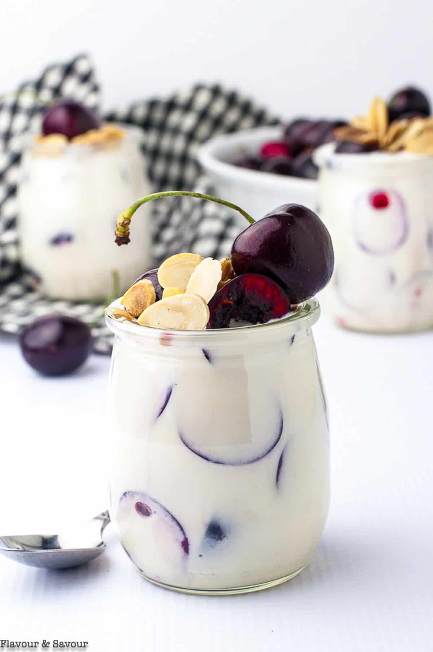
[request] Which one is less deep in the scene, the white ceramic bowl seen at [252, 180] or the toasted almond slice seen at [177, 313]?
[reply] The toasted almond slice.
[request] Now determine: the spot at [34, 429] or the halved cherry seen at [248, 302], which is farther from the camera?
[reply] The spot at [34, 429].
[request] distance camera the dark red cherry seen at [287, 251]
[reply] 37.9 cm.
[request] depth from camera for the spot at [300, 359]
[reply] 38.5 cm.
